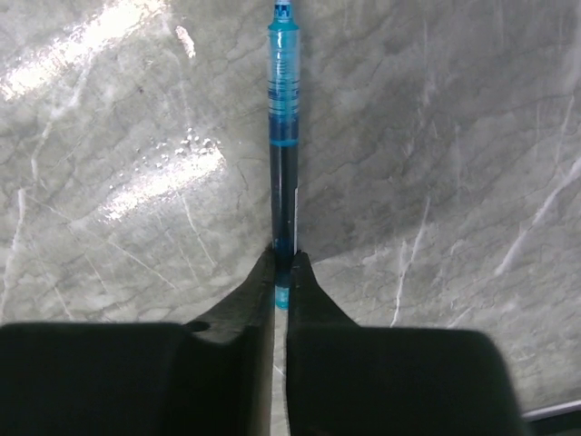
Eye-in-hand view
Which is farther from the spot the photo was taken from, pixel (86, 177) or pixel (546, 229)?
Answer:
pixel (546, 229)
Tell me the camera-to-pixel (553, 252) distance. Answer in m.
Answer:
0.15
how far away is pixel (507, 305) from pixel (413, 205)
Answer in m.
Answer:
0.08
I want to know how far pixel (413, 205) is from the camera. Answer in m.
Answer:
0.14
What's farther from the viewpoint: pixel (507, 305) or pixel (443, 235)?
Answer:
pixel (507, 305)
